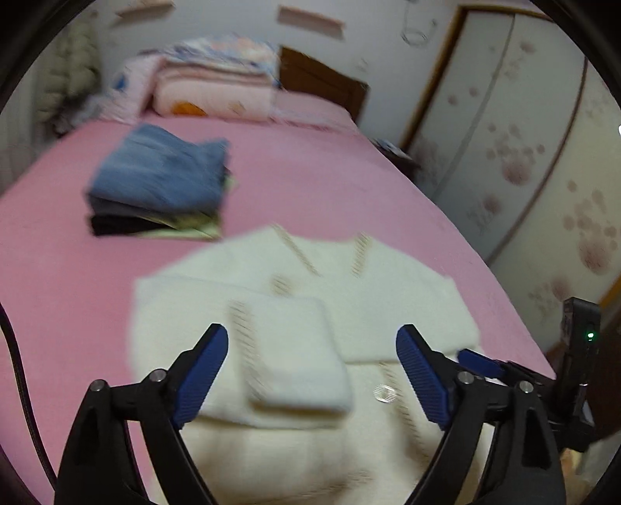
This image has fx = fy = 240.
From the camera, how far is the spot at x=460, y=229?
Its depth is about 1432 mm.

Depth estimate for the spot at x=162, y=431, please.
Roughly 45 mm.

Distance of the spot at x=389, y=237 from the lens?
It's about 591 mm away.

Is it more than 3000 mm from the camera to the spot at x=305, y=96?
no

